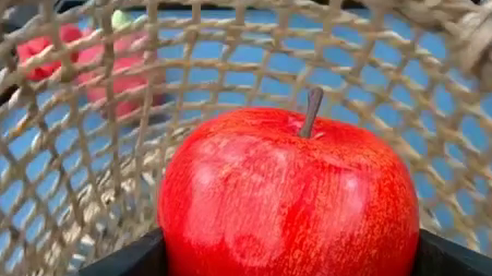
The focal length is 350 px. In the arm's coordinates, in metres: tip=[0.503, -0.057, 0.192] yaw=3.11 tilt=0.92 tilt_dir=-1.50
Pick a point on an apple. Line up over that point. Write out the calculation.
Apple: at (288, 234)
Spot straight below the gripper: (288, 249)
Offset right in the picture ≈ 0.001 m
Offset up in the picture ≈ -0.007 m, after correcting for the viewing angle (in raw pixels, the point is above the landing spot)
Picture right, in the arm's axes = (cos(yaw), sin(yaw)) = (cos(3.11), sin(3.11)) = (-1.000, 0.032)
Picture up, in the arm's axes = (-sin(yaw), cos(yaw)) = (-0.032, -1.000)
Move = offset right * picture right + offset up * picture up = 0.001 * (-1.000, 0.032) + (-0.007) * (-0.032, -1.000) = (-0.001, 0.007) m
Goal = tip + move = (0.503, -0.057) + (-0.001, 0.007) = (0.502, -0.050) m
Distance to move = sqrt((-0.001)^2 + 0.007^2) = 0.007 m
Lined up before the move (within 0.02 m)? 0.007 < 0.02, so yes
